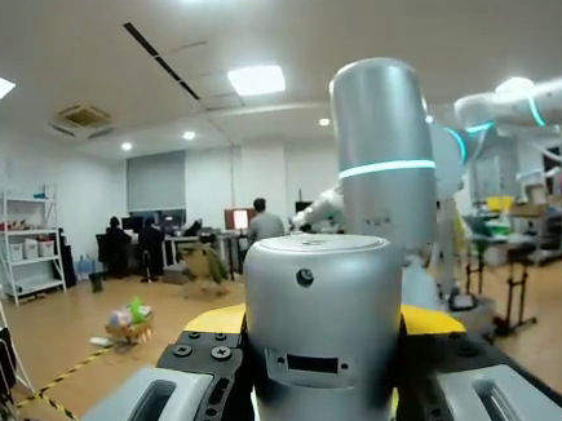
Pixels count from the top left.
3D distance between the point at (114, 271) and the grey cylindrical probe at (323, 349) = 5.689 m
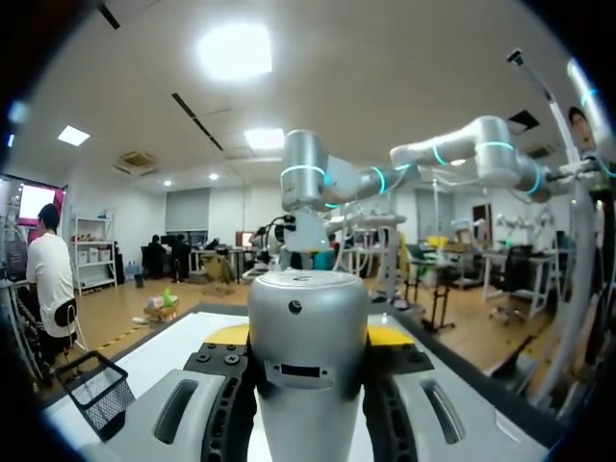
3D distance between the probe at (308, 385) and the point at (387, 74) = 2.377 m
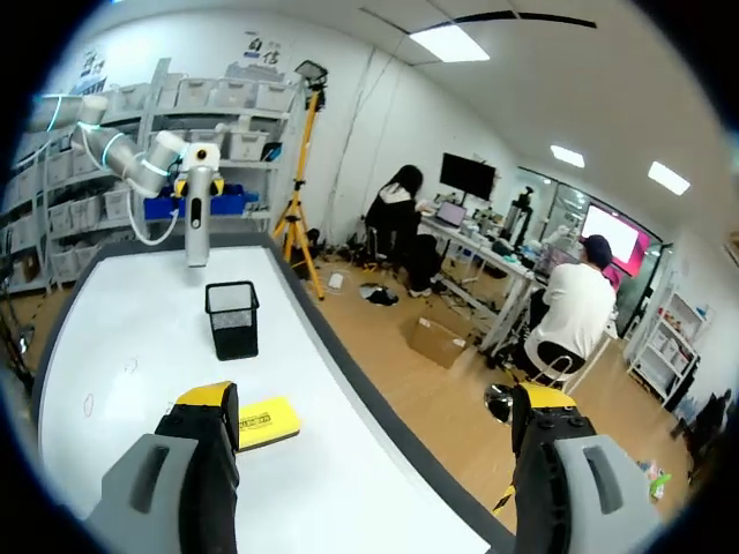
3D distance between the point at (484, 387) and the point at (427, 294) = 1.182 m
